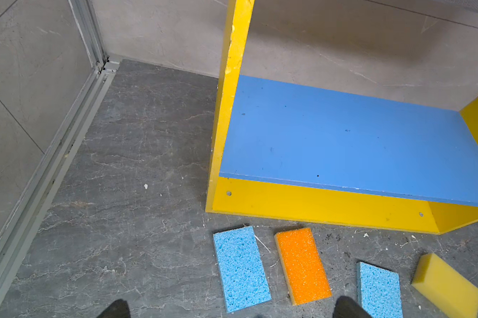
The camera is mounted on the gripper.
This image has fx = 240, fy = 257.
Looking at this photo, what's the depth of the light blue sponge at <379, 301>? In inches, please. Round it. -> Approx. 16 in
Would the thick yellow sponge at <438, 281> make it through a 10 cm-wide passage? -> Yes
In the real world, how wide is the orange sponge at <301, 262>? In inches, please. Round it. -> Approx. 3 in
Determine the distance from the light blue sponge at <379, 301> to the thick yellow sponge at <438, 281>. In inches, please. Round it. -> Approx. 5 in
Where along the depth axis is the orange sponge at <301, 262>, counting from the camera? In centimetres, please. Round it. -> Approx. 42 cm
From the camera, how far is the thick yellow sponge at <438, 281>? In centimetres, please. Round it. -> Approx. 43 cm
